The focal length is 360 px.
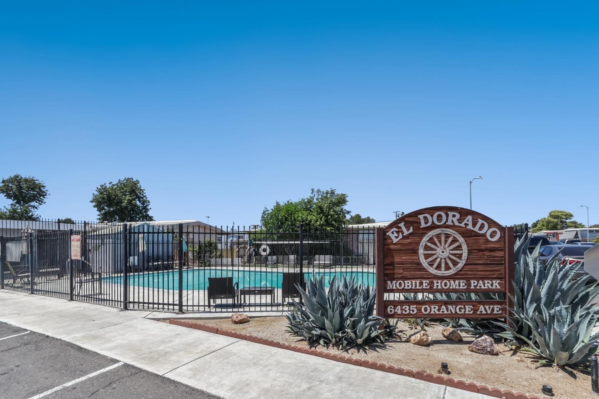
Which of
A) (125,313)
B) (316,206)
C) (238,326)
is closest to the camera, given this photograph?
(238,326)

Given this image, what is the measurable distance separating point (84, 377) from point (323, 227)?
24.8 m

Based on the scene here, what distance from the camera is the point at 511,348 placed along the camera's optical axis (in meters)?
6.57

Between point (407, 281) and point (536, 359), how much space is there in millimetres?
2425

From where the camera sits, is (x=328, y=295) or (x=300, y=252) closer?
(x=328, y=295)

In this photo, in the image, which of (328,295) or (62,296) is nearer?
(328,295)

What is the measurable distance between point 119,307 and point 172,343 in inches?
177

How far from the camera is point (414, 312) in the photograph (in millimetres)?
7398

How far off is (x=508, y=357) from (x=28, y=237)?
1645cm

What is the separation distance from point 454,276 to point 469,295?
2.81 ft

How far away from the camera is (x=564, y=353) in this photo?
18.2ft

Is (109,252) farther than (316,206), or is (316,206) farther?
(316,206)

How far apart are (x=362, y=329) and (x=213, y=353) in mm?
2747

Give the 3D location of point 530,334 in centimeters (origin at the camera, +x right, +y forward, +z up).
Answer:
(428, 673, -250)

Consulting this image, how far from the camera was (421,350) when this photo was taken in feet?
21.7

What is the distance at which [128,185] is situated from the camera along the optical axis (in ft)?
161

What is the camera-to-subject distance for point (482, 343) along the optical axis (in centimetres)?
646

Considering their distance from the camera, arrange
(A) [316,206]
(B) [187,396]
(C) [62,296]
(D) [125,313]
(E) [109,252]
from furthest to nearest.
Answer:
(A) [316,206] > (E) [109,252] > (C) [62,296] > (D) [125,313] > (B) [187,396]

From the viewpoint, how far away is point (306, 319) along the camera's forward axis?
7.34 m

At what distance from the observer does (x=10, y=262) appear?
1595cm

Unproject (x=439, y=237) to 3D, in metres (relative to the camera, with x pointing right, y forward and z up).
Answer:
(2.89, 7.47, -0.78)

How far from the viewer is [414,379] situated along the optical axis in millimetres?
5391

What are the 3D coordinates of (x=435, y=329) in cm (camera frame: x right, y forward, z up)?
(295, 784, -282)
